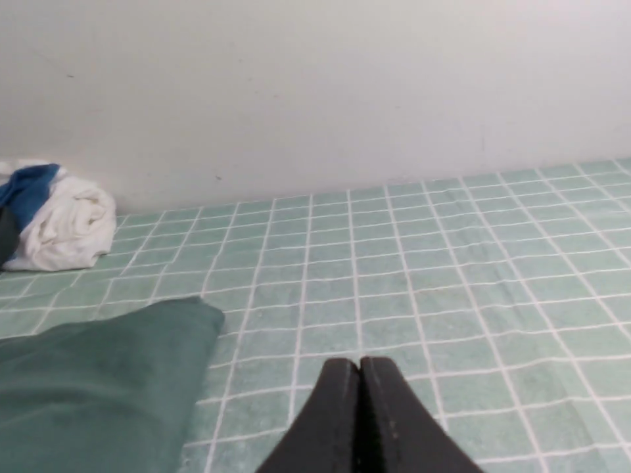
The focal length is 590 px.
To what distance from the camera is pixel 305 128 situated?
74.9cm

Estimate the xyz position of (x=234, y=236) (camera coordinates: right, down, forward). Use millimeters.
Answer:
(-92, 0, 684)

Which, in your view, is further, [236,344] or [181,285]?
[181,285]

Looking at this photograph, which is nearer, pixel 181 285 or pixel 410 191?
pixel 181 285

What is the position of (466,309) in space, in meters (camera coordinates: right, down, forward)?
(0.123, 0.060, 0.482)

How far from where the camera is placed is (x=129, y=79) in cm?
72.9

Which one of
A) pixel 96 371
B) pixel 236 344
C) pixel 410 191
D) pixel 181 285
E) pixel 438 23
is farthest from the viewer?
pixel 410 191

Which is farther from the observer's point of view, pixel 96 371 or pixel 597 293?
pixel 597 293

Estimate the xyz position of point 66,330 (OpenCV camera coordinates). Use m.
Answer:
(-0.189, 0.072, 0.464)

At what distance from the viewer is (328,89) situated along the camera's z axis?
725mm

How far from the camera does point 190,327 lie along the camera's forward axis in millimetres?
444

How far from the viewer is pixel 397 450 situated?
80 mm

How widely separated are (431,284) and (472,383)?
0.472 feet

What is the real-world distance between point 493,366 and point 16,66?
0.641 meters

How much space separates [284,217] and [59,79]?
0.314m

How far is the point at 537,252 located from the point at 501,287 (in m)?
0.077

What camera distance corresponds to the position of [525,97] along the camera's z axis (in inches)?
28.50

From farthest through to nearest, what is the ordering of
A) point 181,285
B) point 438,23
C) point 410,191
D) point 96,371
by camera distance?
point 410,191, point 438,23, point 181,285, point 96,371

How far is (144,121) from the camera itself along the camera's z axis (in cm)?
75.2

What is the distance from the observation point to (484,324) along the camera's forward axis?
45.9 cm

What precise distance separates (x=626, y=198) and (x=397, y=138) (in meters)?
0.272

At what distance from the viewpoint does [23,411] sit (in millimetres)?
367

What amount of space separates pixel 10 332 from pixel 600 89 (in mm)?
692
